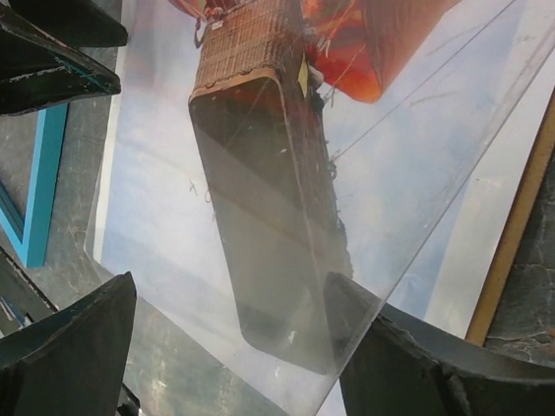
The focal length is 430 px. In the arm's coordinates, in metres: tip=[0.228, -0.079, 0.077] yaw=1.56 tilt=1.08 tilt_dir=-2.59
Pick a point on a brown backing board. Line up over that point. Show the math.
Brown backing board: at (501, 277)
Where the gripper would land: (334, 267)
Error right in the picture ≈ 0.067 m
Error up in the picture ≈ 0.002 m
Picture right, in the arm's axes = (cos(yaw), sin(yaw)) = (cos(1.56), sin(1.56)) = (0.011, 1.000)
Picture up, in the arm's axes = (-sin(yaw), cos(yaw)) = (-1.000, 0.011)
Move = error right × picture right + error up × picture up = 0.067 × (0.011, 1.000) + 0.002 × (-1.000, 0.011) = (-0.001, 0.067) m
Target = tip + move = (0.228, -0.079) + (-0.001, 0.067) = (0.227, -0.012) m
Length of the move = √((-0.001)² + 0.067²) = 0.067 m
Lined up before the move (within 0.02 m)? 0.067 ≥ 0.02, so no
